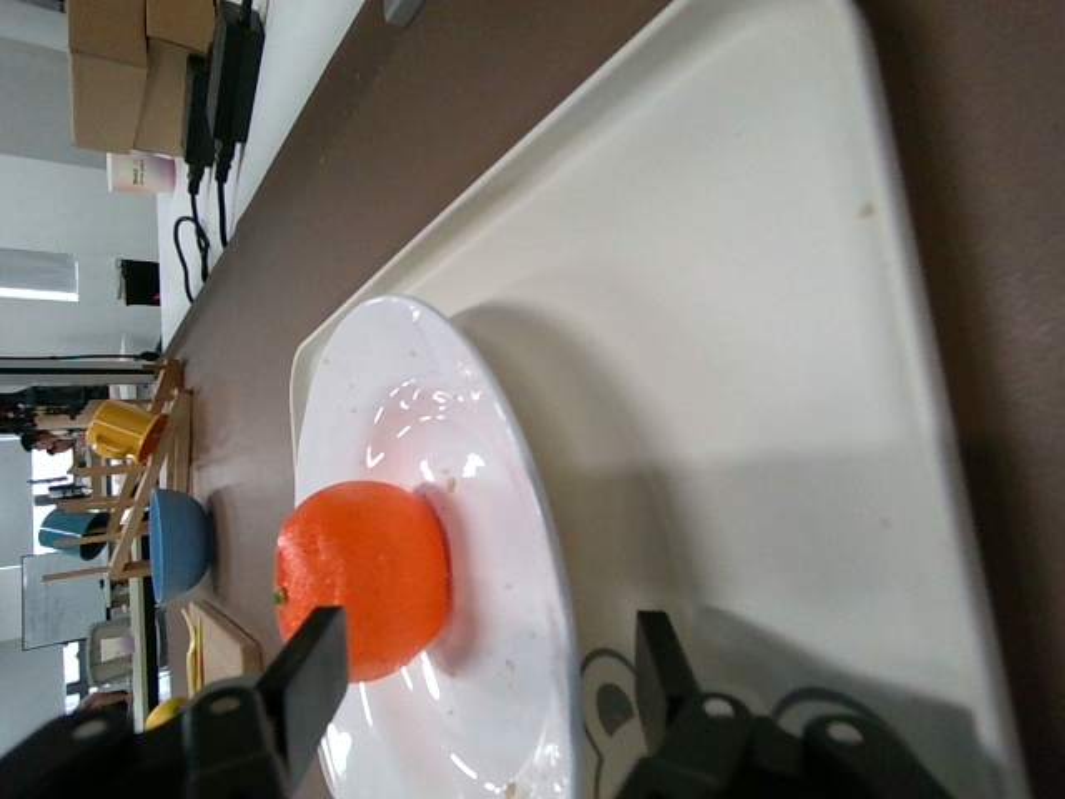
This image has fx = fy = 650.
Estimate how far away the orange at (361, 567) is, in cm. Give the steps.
Actual size ≈ 7.1 cm
Endpoints: (361, 481), (361, 679)
Apparent size = 679 - 481 = 198 px
Depth = focal length * actual size / apparent size = 650 * 7.1 / 198 = 23.3 cm
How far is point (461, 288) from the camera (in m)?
0.252
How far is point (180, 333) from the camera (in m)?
0.969
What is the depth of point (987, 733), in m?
0.107
